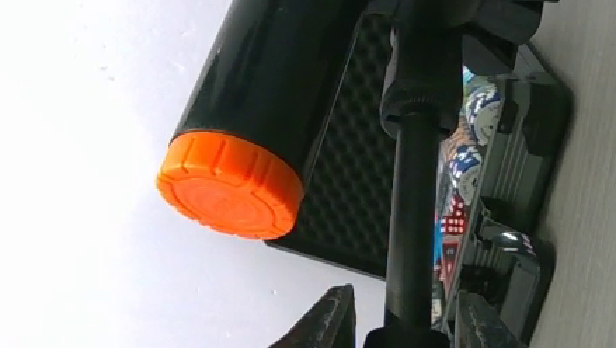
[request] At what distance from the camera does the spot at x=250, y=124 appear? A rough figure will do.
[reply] Roughly 14 centimeters
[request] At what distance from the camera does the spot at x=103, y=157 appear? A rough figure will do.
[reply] Roughly 84 centimeters
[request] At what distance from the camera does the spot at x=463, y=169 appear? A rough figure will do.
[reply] Roughly 46 centimeters
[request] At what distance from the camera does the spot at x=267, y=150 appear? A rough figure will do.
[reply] Roughly 14 centimeters
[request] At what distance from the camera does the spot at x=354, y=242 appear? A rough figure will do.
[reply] Roughly 76 centimeters
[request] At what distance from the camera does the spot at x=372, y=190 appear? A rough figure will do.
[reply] Roughly 72 centimeters
